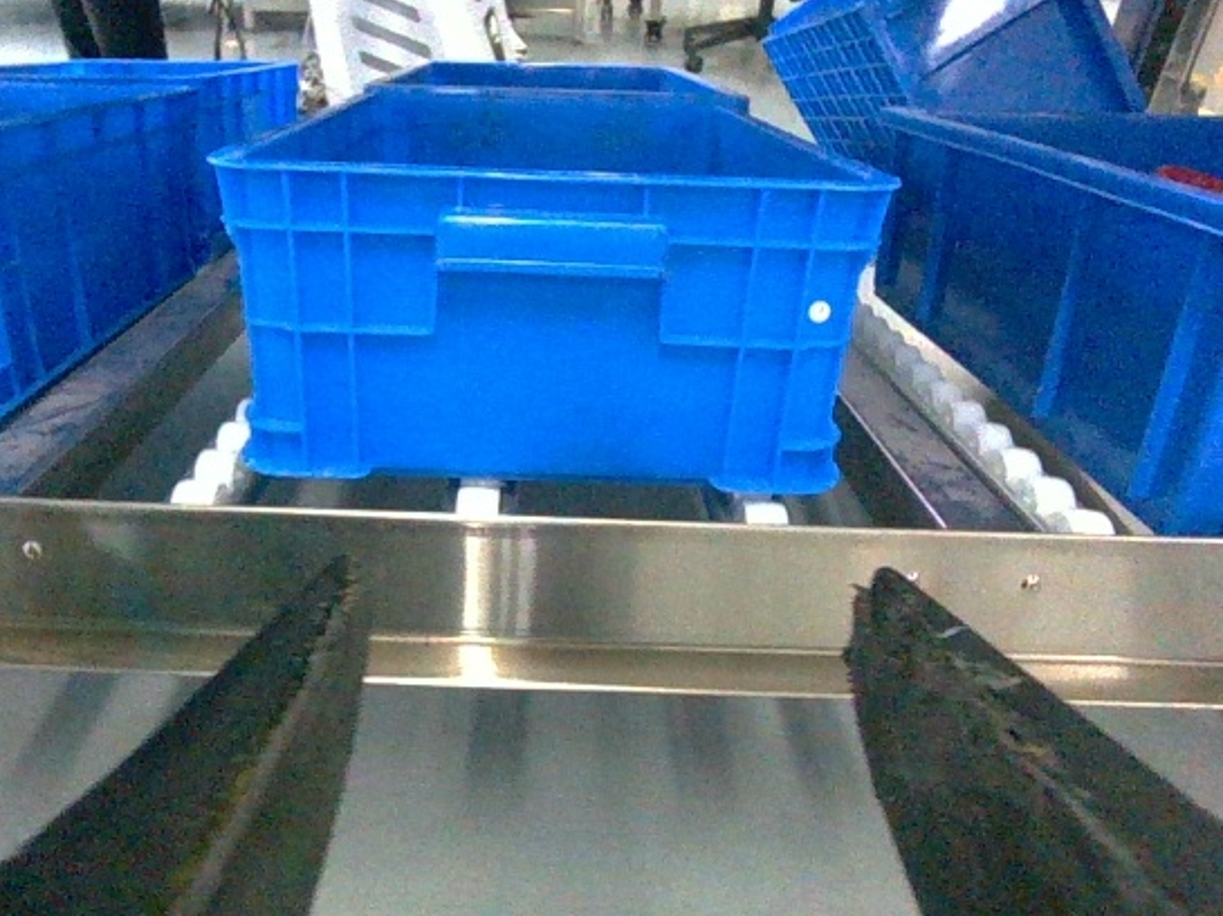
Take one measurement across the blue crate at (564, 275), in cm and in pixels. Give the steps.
Real span ≈ 29.3 cm
Edge pixels: (239, 263), (856, 287)
Apparent span = √((856 - 239)² + (287 - 263)²) = 617 px
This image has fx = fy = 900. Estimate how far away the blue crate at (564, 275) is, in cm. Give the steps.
Distance = focal length × real span / apparent span = 900 × 29.3 / 617 = 42.7 cm
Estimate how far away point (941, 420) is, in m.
0.62
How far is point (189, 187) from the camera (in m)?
0.80
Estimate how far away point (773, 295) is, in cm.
42.7
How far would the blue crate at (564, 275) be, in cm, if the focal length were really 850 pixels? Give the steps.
Distance = focal length × real span / apparent span = 850 × 29.3 / 617 = 40.4 cm
